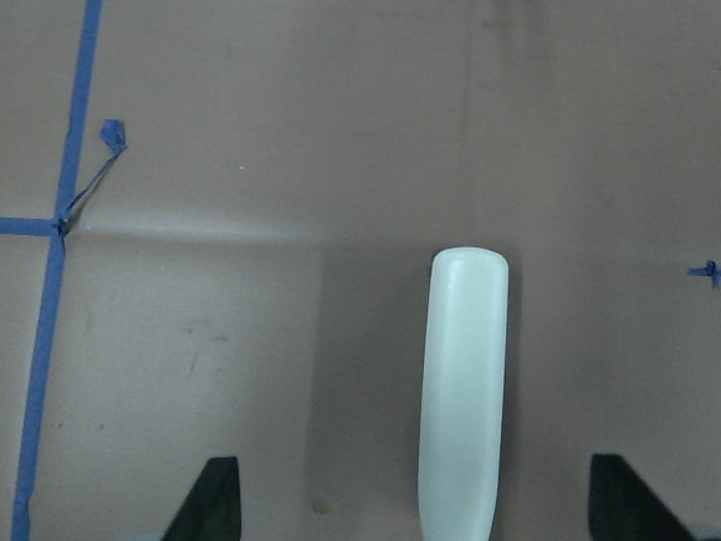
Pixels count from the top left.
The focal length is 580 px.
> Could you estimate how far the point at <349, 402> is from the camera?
~13.1 inches
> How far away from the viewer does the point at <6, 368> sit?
~13.3 inches
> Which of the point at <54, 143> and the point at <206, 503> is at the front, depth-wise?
The point at <206, 503>
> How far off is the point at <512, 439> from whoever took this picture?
~13.0 inches
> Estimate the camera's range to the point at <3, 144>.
~13.9 inches
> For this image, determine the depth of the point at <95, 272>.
~13.5 inches
